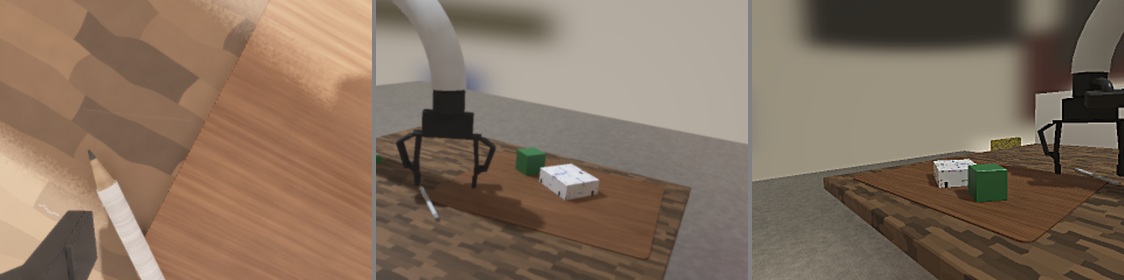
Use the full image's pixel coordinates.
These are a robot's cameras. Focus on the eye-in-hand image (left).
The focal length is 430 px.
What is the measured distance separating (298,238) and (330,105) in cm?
4.9

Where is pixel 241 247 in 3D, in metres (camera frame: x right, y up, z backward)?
(0.020, -0.038, -0.154)

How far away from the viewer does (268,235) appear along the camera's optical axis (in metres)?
0.151

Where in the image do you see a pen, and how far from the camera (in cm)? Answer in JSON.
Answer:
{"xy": [147, 267], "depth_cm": 15.4}

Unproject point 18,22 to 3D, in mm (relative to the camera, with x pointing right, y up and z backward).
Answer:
(-53, 37, -138)

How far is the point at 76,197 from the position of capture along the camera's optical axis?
156mm

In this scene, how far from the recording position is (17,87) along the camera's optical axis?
14.5cm

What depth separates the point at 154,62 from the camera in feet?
0.453

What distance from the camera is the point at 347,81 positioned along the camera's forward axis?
132mm

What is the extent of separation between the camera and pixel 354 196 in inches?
5.67

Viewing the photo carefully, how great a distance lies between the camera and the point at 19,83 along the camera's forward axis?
0.473 ft

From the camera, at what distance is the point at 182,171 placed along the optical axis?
146 millimetres
